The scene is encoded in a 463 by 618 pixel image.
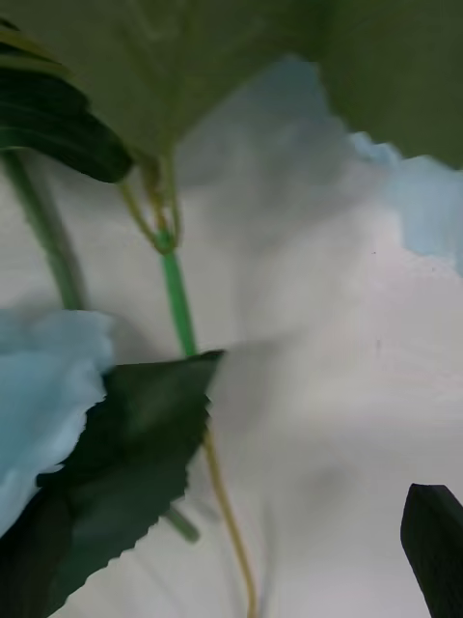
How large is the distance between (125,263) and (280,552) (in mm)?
134

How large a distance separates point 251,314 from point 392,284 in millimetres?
45

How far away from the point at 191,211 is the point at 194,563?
0.15 meters

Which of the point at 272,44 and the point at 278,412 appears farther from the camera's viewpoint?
the point at 278,412

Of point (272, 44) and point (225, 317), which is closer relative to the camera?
point (272, 44)

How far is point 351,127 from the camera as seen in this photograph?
4.02 inches

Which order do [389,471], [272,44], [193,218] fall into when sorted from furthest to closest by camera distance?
[389,471], [193,218], [272,44]

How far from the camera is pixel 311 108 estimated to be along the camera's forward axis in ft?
0.34

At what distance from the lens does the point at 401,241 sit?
0.11 meters

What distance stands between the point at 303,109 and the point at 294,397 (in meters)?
0.09

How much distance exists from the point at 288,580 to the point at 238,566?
23mm

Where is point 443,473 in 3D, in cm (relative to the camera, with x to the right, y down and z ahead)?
(7.8, 5.9, 13.6)

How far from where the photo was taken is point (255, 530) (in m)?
0.16

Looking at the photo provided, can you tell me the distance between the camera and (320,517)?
14.9cm

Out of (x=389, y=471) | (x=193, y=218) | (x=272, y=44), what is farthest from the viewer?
(x=389, y=471)

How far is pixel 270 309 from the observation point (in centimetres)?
12.4

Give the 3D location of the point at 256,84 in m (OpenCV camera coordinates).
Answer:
(0.008, -0.062, 0.103)

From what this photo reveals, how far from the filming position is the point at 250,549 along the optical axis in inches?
6.27

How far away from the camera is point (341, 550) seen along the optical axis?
0.15m

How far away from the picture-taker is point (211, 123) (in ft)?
0.35

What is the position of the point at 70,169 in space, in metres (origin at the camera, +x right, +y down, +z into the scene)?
(-0.049, -0.044, 0.117)

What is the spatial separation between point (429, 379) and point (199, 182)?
3.87 inches

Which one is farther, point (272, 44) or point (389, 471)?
point (389, 471)
